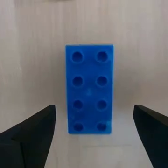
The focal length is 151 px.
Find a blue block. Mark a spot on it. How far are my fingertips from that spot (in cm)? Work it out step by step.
Where the fingertips would meet: at (94, 110), depth ≈ 10.9 cm
Blue block: at (89, 89), depth ≈ 10.7 cm
Forward = object depth - fingertip depth = 10.7 - 10.9 = -0.2 cm
Right of the fingertips ≈ -0.4 cm
Down from the fingertips ≈ -1.5 cm
Total distance = sqrt(forward^2 + right^2 + down^2) = sqrt((-0.2)^2 + (-0.4)^2 + (-1.5)^2) = 1.6 cm
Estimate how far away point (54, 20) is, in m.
0.121
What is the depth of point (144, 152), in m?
0.135
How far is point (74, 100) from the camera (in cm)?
10.7
